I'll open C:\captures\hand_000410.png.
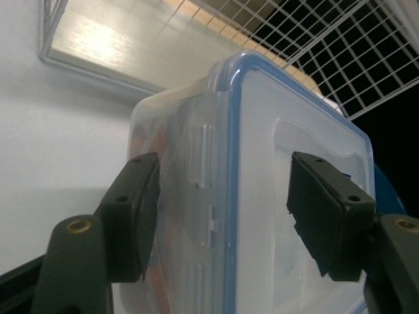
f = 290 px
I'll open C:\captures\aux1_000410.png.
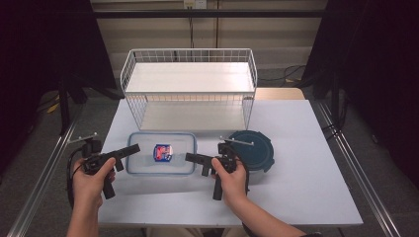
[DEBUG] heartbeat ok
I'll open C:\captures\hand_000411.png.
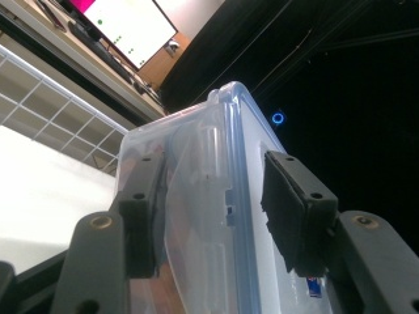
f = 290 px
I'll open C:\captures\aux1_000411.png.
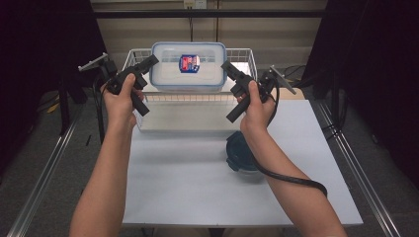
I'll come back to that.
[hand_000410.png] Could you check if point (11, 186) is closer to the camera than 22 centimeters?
Yes

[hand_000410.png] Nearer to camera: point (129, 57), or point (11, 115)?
Point (11, 115)

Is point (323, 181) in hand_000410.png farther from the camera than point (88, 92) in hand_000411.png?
No

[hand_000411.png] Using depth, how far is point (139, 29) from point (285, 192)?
168.8 centimeters

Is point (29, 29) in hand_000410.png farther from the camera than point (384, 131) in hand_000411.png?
No

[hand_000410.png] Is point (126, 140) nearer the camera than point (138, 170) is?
No

